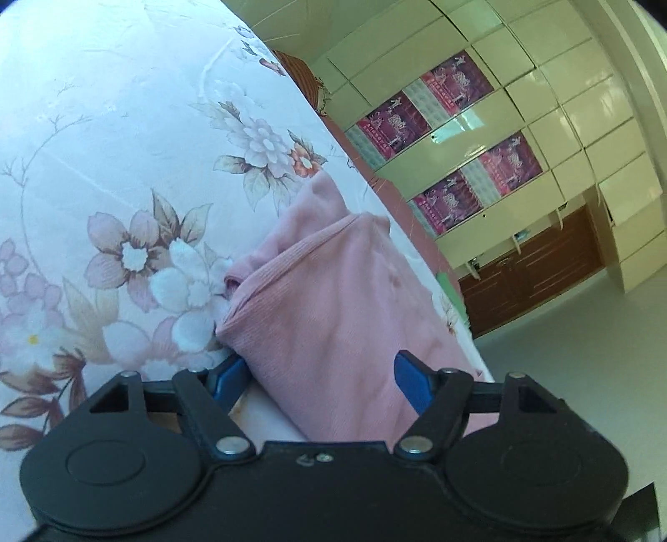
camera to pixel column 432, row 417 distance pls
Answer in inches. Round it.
About 3 inches from the camera.

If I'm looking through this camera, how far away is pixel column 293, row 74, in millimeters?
1231 millimeters.

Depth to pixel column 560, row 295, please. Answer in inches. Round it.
It's 107 inches away.

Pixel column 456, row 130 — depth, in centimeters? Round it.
Approximately 195 centimeters.

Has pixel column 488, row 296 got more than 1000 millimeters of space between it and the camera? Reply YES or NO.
YES

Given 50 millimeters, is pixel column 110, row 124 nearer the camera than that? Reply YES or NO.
NO

